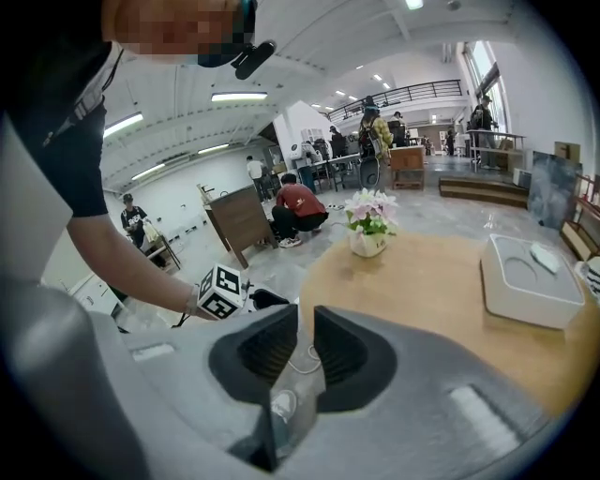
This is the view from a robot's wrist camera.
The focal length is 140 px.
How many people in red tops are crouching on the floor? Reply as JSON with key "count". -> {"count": 1}
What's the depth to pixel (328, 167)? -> 3.62 metres
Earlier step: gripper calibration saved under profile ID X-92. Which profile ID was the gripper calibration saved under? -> Profile X-92
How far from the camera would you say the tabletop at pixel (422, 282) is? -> 0.28 metres
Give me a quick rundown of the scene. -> It's a large, bright indoor workspace with white walls, ceiling lights and several people working in the background. In front of the gripper is a round wooden table with a potted bunch of pink and white flowers and a white box-like item on it. A person in dark clothing is close by on the left, near a cube with black and white markers.
